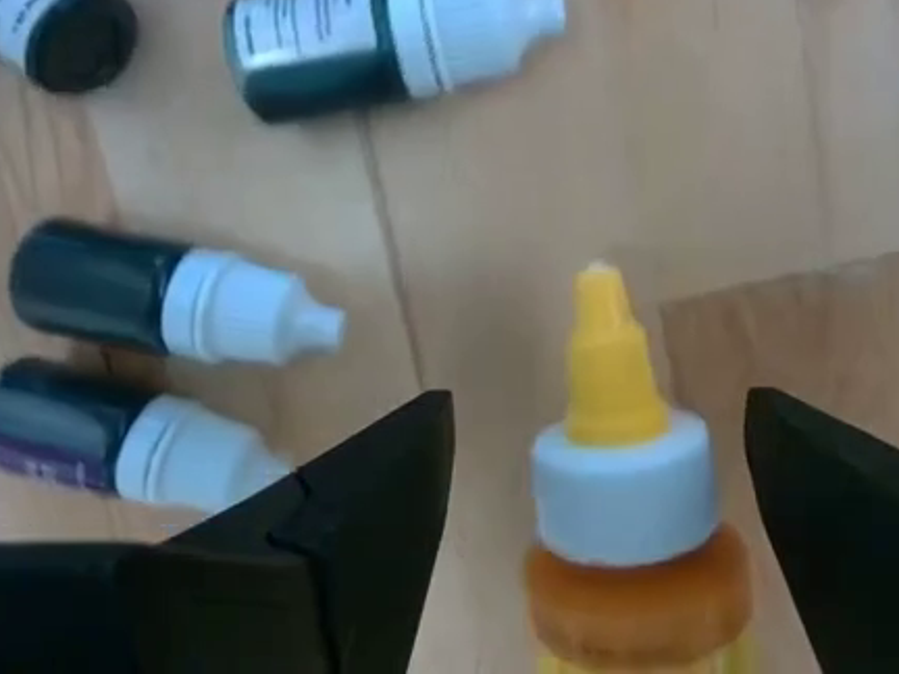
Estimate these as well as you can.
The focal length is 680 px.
**Question:** Moving the yellow nozzle away from the photo's centre by pushing: which side is the pusher on, left or right?
**Answer:** left

**Question:** Sweeping your eyes across from the right edge, would the bigger yellow bottle at [637, 587] be seen before or after the midpoint?
**Answer:** before

